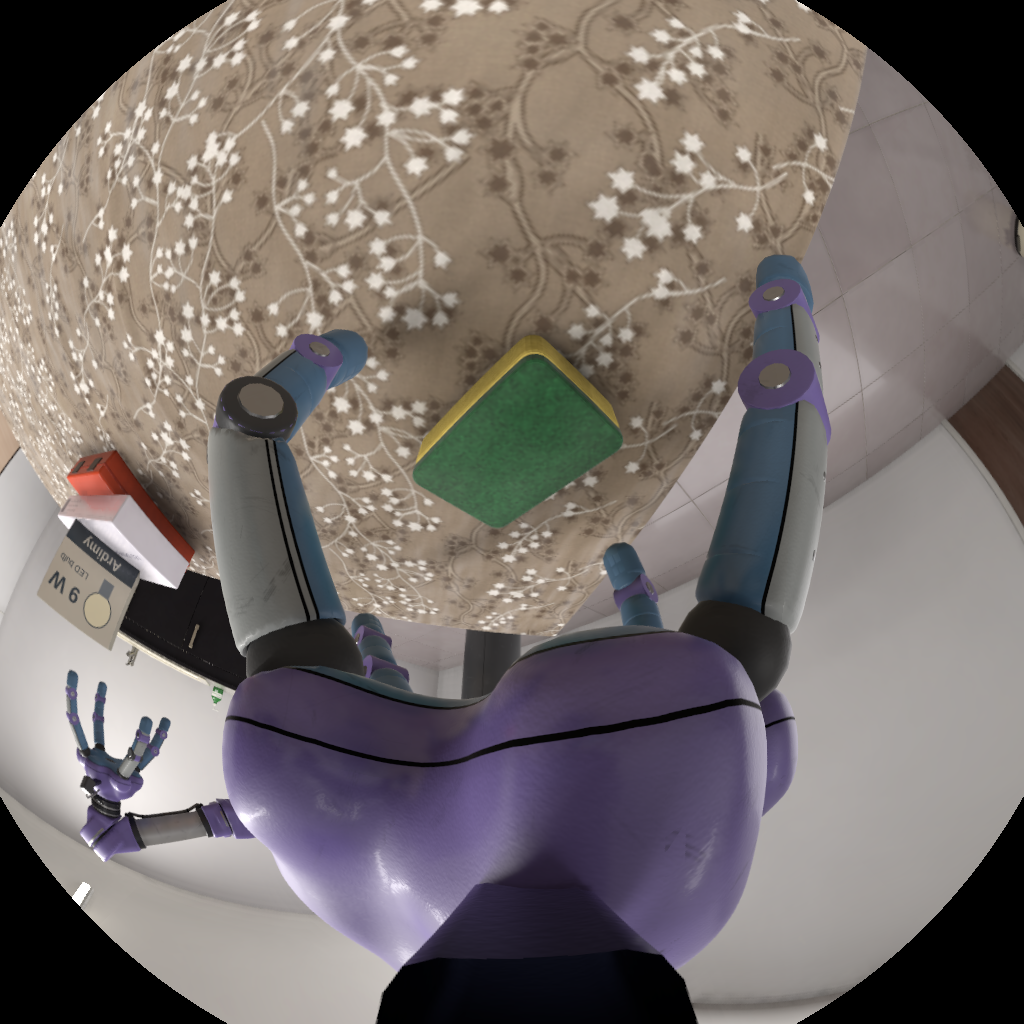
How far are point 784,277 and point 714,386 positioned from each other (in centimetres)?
9.6

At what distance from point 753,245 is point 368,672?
0.905ft

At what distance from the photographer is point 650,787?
0.021m

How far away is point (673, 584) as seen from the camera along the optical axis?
187.6 centimetres

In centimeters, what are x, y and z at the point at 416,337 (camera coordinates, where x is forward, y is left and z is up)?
(15.1, 4.6, 8.4)

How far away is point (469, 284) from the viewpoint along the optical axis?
132 millimetres

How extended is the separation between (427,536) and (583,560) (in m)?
0.131

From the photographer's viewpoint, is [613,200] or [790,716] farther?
[613,200]

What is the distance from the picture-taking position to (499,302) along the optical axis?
0.139 m

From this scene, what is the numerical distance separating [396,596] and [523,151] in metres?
0.374

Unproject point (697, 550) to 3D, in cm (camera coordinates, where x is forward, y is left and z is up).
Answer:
(161.5, -94.0, -19.5)

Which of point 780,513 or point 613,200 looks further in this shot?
point 613,200

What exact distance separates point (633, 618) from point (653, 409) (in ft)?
0.374

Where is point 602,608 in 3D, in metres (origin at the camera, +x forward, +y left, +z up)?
(2.090, -0.562, -0.600)

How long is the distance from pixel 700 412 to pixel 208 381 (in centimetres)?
30.4

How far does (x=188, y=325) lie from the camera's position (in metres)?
0.124

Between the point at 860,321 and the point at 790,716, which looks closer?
the point at 790,716

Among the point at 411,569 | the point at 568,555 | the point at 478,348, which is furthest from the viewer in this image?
the point at 411,569

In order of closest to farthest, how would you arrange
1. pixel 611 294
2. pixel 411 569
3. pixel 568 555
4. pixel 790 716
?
pixel 790 716 → pixel 611 294 → pixel 568 555 → pixel 411 569

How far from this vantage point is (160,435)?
181 mm

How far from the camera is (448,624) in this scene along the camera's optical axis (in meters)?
0.405

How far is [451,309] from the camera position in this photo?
0.141 m

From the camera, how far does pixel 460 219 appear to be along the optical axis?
109mm
